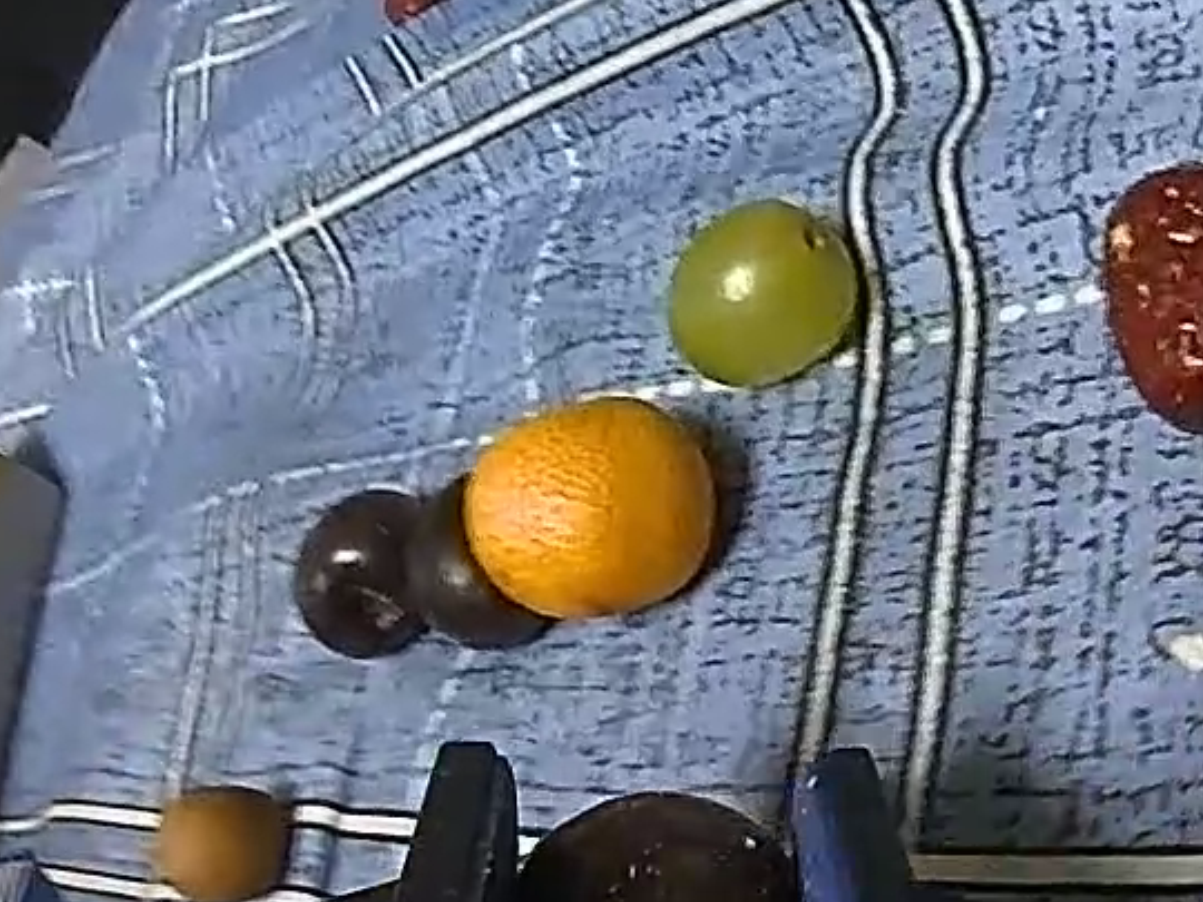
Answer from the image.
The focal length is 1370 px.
If the photo were flipped upside down, which of the orange @ <591, 513> or the green fruit @ <765, 283> would end up nearer the top edge? Answer: the orange
Looking from the bottom of the picture upward, is the brown fruit @ <1197, 263> seen earlier than the orange @ <591, 513>? Answer: no
If this photo were flipped top-to-bottom, which side of the brown fruit @ <1197, 263> would the green fruit @ <765, 283> be on: left or right? Answer: left
Making a two-panel strip of the orange @ <591, 513> and the brown fruit @ <1197, 263> arranged as they are in the photo, which panel goes on the right, the orange @ <591, 513> or the brown fruit @ <1197, 263>? Answer: the brown fruit
